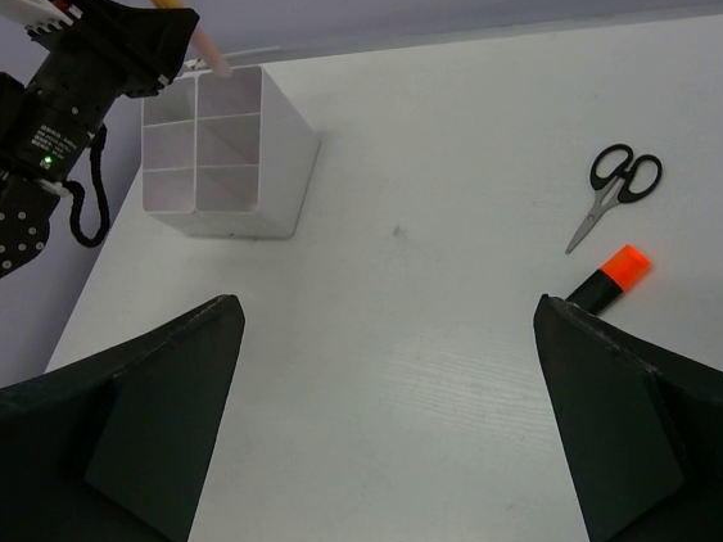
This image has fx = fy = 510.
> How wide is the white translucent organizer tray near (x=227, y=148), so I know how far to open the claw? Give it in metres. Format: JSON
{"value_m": 0.218}
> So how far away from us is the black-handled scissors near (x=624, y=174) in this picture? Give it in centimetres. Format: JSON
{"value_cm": 45.8}
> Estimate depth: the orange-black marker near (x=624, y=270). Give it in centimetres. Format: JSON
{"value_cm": 41.2}
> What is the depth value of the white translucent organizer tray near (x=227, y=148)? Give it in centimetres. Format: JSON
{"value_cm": 61.7}
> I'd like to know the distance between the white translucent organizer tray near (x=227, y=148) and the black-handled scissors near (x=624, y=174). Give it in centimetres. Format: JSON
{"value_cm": 44.3}
